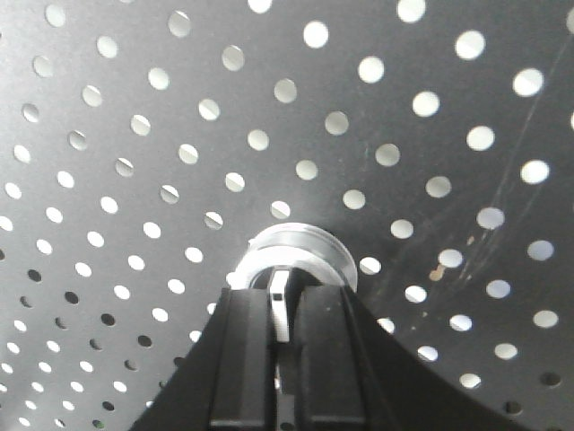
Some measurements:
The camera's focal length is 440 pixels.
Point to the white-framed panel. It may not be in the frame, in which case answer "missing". missing
